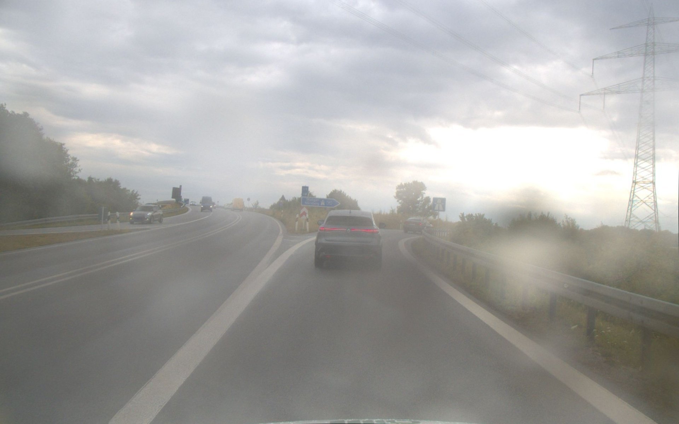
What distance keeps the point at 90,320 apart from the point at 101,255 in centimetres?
1014

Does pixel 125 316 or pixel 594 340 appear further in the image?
pixel 125 316

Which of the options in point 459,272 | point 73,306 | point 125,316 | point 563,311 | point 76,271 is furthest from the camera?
point 459,272

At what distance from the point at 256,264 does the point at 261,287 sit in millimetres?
4238

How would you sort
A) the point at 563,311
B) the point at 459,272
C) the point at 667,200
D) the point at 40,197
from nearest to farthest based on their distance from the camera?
the point at 667,200 < the point at 563,311 < the point at 459,272 < the point at 40,197

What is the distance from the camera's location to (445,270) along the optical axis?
15.5 meters

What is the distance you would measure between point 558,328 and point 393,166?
28.9 metres

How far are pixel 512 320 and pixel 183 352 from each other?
4.66 metres

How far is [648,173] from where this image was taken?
647 cm

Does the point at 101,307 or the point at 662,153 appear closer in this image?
the point at 662,153

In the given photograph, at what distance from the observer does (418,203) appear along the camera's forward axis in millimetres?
36435

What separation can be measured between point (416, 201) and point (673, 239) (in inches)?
1182

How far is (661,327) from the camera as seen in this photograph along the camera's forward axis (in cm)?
575

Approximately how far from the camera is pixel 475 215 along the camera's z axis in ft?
117

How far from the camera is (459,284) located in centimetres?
1278

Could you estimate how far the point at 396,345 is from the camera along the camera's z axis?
6550 mm

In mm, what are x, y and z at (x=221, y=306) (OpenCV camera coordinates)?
(-1818, 1377, 8412)

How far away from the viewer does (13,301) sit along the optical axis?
8864mm

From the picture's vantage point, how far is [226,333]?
6.89 metres

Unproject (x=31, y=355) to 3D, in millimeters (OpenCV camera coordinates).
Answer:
(-3077, 1378, 5600)

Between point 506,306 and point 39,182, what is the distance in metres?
53.7

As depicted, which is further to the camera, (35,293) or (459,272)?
(459,272)

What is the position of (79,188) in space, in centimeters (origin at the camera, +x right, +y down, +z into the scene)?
(-3234, -232, 6956)
